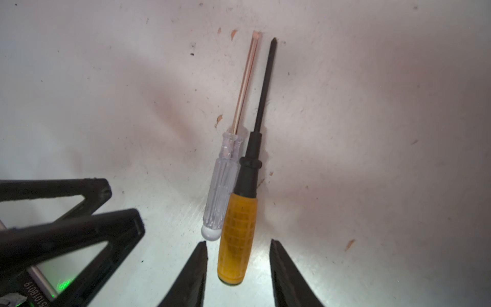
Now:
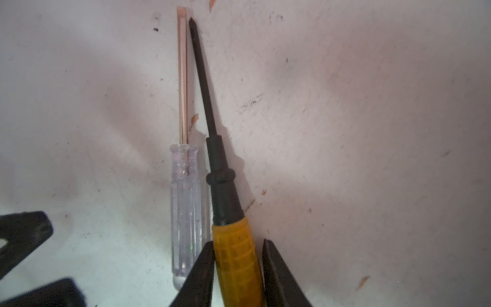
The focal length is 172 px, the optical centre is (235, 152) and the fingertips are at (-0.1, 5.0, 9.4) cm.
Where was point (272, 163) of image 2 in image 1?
[278, 151]
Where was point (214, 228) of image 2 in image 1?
[232, 195]
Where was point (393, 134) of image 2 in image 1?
[371, 127]
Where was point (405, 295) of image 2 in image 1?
[384, 256]
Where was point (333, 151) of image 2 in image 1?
[325, 141]
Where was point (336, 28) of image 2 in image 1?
[326, 49]
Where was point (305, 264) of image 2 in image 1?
[303, 229]
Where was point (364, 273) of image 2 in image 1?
[351, 237]
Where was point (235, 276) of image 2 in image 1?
[241, 233]
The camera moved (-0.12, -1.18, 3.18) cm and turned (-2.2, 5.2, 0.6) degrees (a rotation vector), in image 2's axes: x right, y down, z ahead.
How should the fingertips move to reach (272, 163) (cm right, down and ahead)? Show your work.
Same point in image 1: (278, 151)
Lens distortion: small
With the camera's turn undone = (278, 151) rotated by (2.2, -5.2, -0.6) degrees = (262, 144)
Parallax in y = 144 - 163 = -19 px
Pixels from centre = 144 - 152 = -8 px
Depth = (focal length * move down - pixels from centre * move ahead) / parallax = (172 * (-1.18) - (-8) * 3.18) / (-19) = (-202.96 - (-25.44)) / (-19) = -177.52 / (-19) = 9.3 cm
Right of the camera = (x - centre x) * depth / focal length = (272 - 235) * 9.3 / 172 = 2.0 cm
Down from the camera = (y - centre y) * depth / focal length = (163 - 152) * 9.3 / 172 = 0.6 cm
From the fingertips = (right, down, depth) - fingertips = (2.0, 0.6, 9.3) - (-0.1, 5.0, 9.4) = (2.1, -4.4, -0.1) cm
Is that point where the fingertips would close? no
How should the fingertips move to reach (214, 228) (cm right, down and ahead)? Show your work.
Same point in image 1: (232, 195)
Lens distortion: small
With the camera's turn undone = (232, 195) rotated by (2.2, -5.2, -0.6) degrees = (217, 188)
Parallax in y = 188 - 228 = -40 px
Pixels from centre = 188 - 152 = 36 px
Depth = (focal length * move down - pixels from centre * move ahead) / parallax = (172 * (-1.18) - 36 * 3.18) / (-40) = (-202.96 - 114.48) / (-40) = -317.44 / (-40) = 7.9 cm
Right of the camera: about -1.0 cm
Down from the camera: about 3.3 cm
From the fingertips = (right, down, depth) - fingertips = (-1.0, 3.3, 7.9) - (-0.1, 5.0, 9.4) = (-0.9, -1.7, -1.5) cm
Is that point where the fingertips would close? no
